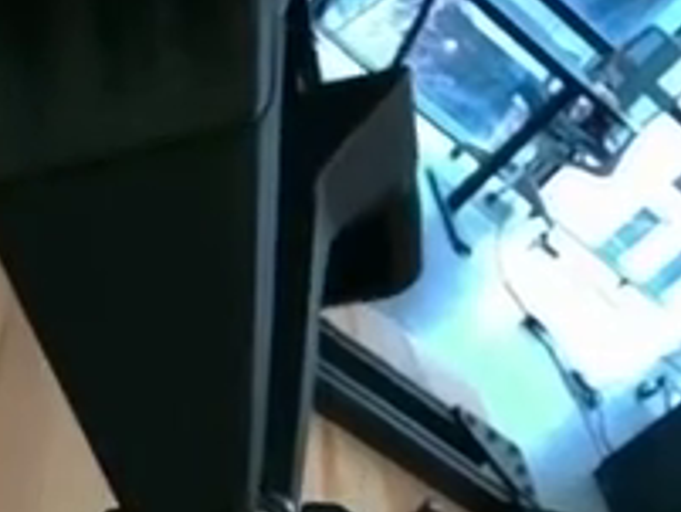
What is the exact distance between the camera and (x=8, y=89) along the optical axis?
100 millimetres

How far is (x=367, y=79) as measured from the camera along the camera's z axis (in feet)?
0.509

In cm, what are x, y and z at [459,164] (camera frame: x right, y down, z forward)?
(48.3, -38.3, 503.6)

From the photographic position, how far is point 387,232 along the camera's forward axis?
0.197m

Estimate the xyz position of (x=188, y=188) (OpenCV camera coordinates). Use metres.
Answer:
(-0.014, -0.006, 0.097)

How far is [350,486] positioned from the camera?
0.596 meters

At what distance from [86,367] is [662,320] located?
5054 mm

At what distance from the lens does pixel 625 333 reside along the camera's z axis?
4580mm

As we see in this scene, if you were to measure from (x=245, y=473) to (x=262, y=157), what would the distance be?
0.028m

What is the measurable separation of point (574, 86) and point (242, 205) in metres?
4.948

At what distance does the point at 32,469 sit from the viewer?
413 millimetres

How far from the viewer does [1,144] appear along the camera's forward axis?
98mm

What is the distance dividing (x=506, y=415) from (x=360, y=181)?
3548 millimetres

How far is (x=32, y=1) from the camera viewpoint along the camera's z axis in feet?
0.338

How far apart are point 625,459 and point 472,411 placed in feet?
10.122

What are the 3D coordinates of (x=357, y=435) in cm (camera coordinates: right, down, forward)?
(0.8, 10.4, 64.2)

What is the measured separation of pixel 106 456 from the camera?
94 millimetres
